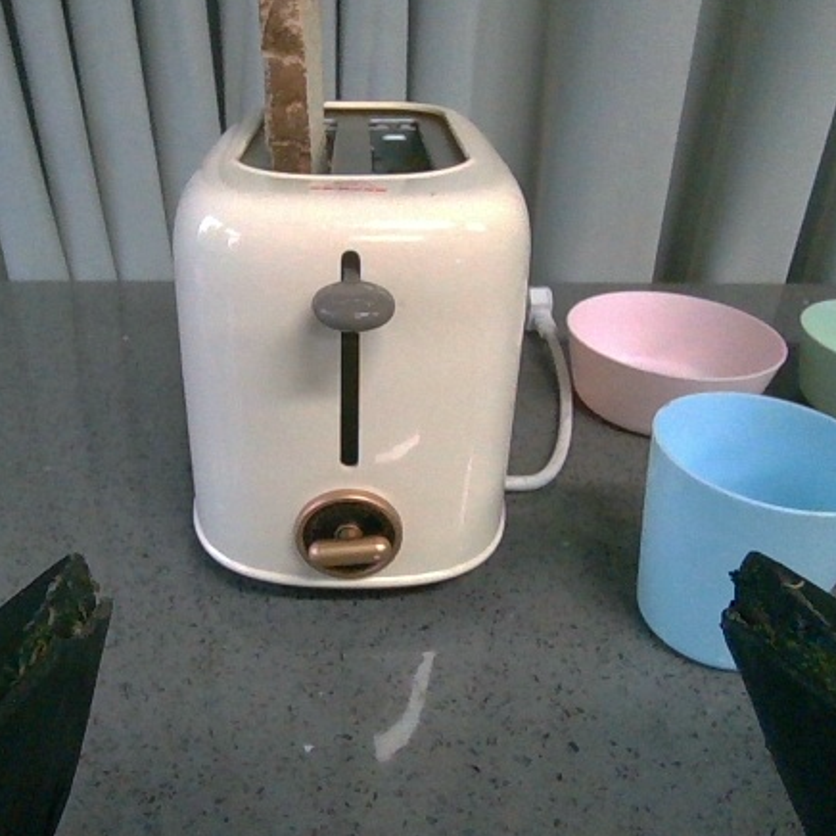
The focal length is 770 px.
Right or left: which way to slide the gripper toward the rough brown slice at pixel column 290, row 58?
[A] left
[B] right
Answer:
[A]
After going 5 inches forward, am I still short of the rough brown slice at pixel column 290, row 58?
[A] Yes
[B] No
Answer:
[A]
